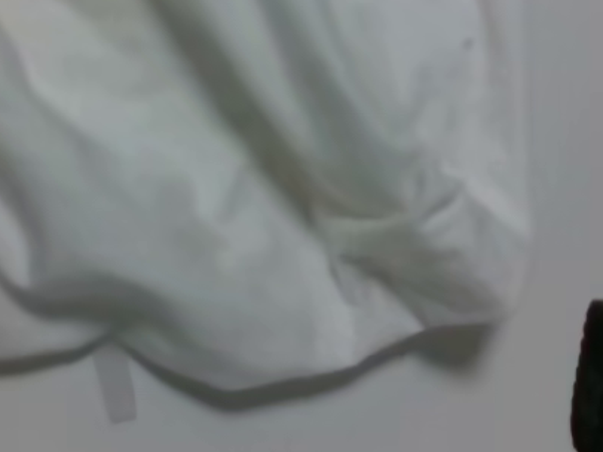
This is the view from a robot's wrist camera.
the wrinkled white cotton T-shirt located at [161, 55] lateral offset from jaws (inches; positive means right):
-0.5
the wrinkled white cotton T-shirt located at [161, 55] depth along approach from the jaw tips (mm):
186
